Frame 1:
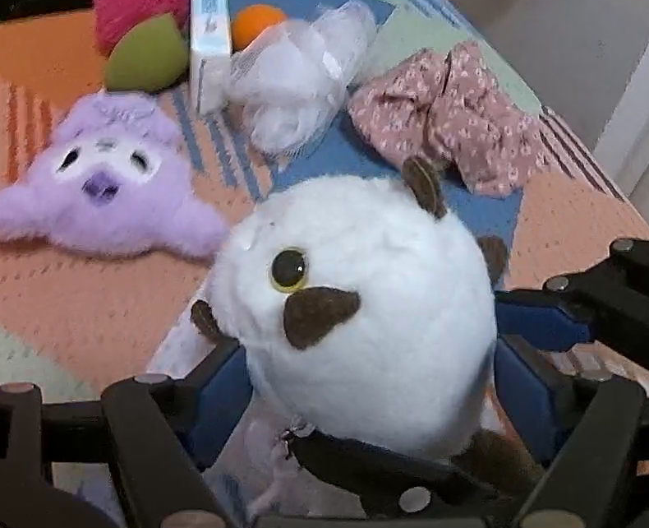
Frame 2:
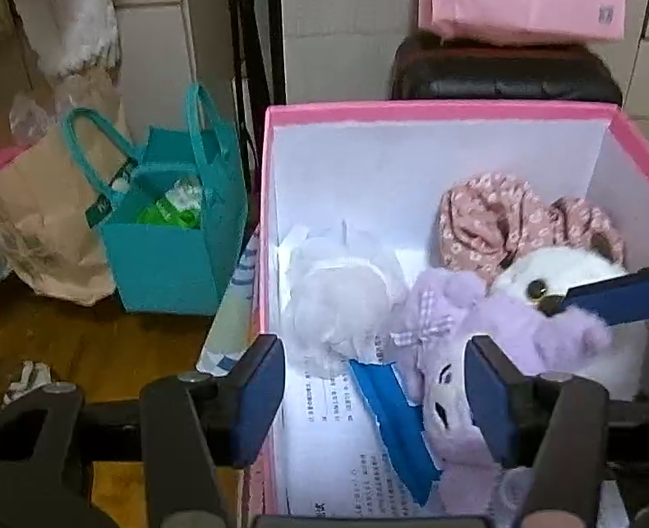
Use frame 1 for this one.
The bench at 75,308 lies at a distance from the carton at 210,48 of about 6.0 inches.
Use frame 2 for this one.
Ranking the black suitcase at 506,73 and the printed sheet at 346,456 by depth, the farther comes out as the black suitcase.
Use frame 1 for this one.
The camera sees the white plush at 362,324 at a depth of 5.4 inches.
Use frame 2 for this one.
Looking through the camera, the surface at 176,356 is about 45.2 inches away.
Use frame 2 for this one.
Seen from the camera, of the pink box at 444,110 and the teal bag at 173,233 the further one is the teal bag.
